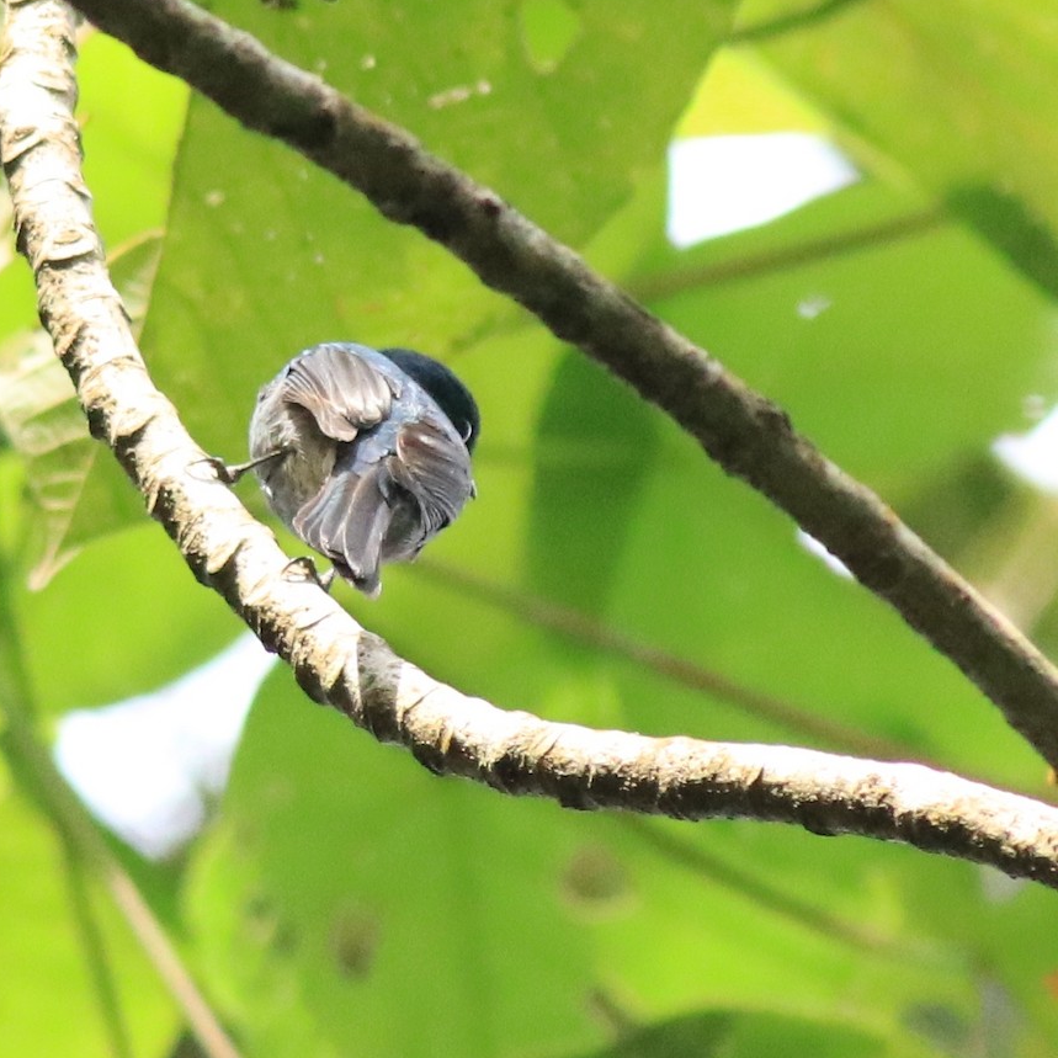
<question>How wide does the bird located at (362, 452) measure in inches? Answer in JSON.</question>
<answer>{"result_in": 2.3}</answer>
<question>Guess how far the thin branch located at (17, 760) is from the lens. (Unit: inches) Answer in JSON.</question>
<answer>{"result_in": 29.2}</answer>
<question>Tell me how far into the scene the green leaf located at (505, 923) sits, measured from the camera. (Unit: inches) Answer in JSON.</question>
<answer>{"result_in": 30.6}</answer>
